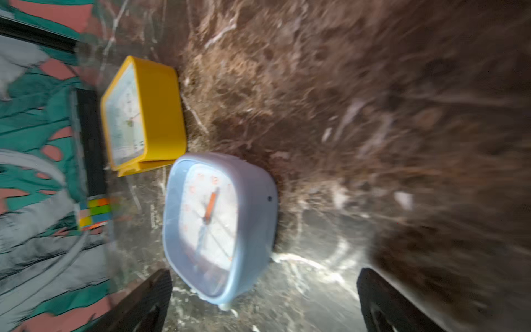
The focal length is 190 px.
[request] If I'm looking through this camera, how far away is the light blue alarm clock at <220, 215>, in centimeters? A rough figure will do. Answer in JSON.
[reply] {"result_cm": 14}
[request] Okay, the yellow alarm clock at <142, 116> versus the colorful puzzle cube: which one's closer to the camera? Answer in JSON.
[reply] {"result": "yellow alarm clock"}
